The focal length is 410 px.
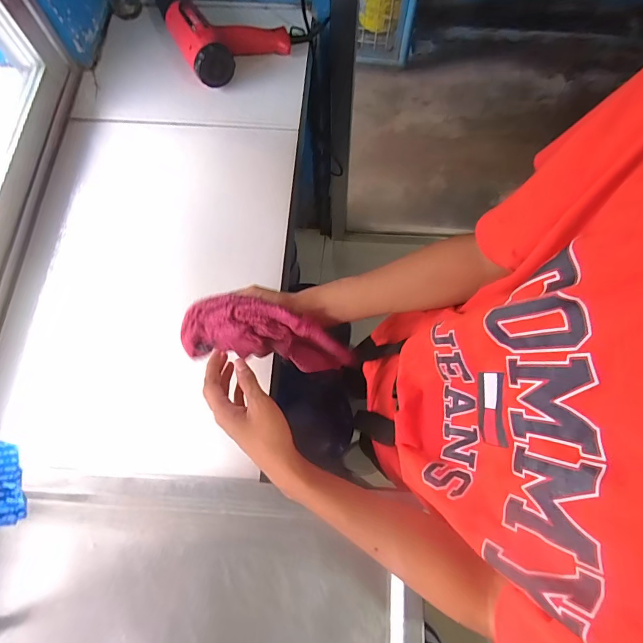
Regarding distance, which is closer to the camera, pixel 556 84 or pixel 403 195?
pixel 403 195

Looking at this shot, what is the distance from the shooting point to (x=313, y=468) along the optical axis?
0.416 m

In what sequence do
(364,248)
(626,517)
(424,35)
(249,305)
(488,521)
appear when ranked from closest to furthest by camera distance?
1. (626,517)
2. (488,521)
3. (249,305)
4. (364,248)
5. (424,35)

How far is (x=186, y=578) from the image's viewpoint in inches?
19.13

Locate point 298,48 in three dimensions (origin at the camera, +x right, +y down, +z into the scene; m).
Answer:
(-0.046, -0.540, 0.802)

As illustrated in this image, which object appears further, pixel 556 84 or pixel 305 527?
pixel 556 84

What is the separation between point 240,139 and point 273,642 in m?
0.738

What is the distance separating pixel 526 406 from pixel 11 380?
0.684 metres

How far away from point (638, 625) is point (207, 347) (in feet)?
1.480

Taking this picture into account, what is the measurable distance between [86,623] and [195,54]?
86.2 centimetres

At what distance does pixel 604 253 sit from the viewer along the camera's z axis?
0.230 metres

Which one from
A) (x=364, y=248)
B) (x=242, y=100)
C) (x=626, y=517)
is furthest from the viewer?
(x=364, y=248)

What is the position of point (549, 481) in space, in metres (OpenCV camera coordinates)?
(0.149, 0.104, 0.264)

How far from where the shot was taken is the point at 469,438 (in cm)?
36.8

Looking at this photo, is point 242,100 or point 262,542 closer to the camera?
point 262,542

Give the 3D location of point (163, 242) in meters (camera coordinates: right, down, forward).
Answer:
(-0.260, -0.130, 0.668)

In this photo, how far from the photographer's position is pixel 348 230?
1606 millimetres

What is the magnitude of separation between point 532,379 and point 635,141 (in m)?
0.152

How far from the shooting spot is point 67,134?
74.6cm

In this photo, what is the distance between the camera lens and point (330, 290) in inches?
19.33

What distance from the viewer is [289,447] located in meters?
0.418

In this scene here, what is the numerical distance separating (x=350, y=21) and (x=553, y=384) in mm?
919

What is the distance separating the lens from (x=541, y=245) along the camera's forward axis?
29.5 centimetres
